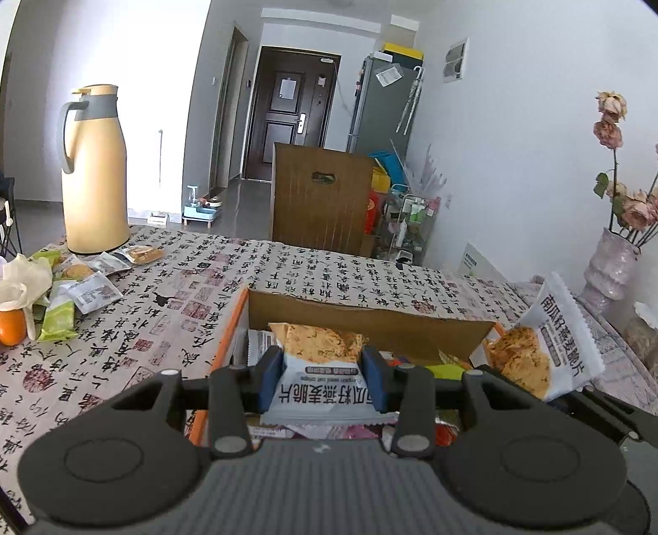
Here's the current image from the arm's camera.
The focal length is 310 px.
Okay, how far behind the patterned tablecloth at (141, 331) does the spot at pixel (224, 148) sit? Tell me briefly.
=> Approximately 317.1 centimeters.
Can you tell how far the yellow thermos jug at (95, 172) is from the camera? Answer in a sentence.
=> The yellow thermos jug at (95, 172) sits about 41.0 centimeters away.
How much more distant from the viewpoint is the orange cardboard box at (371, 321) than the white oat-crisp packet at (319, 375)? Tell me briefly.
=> Around 23.0 centimeters, I think.
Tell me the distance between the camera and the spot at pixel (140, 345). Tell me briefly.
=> 30.7 centimeters.
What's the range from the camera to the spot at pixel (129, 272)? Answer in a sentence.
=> It's about 43.5 centimeters away.
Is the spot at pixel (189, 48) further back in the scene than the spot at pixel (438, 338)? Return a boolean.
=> True
